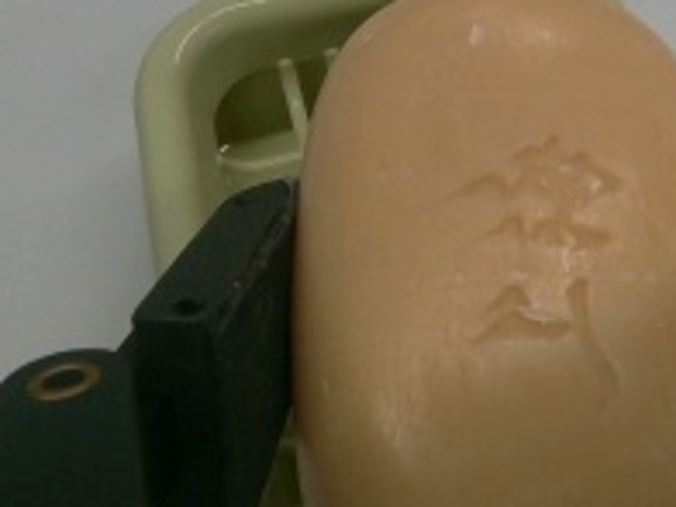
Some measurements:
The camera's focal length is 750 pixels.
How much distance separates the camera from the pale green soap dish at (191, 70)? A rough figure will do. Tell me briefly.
Close to 5 inches.
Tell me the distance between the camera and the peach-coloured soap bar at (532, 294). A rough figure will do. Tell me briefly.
About 3 inches.
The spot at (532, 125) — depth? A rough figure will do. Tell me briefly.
Looks like 3 inches.
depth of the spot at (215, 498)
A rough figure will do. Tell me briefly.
It's about 3 inches away.
